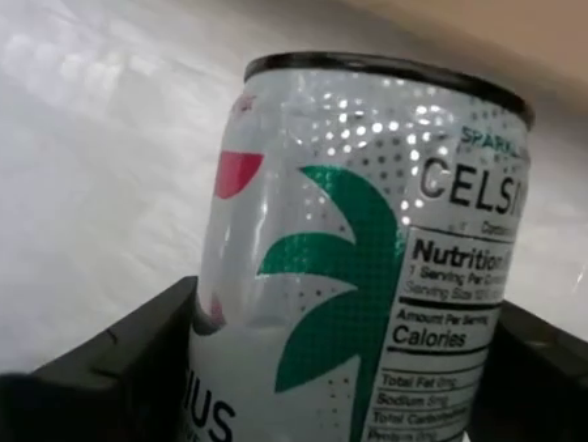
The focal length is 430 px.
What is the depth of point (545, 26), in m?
0.156
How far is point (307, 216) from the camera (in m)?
0.063
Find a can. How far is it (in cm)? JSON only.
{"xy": [373, 173], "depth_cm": 6.1}
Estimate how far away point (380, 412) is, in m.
0.065
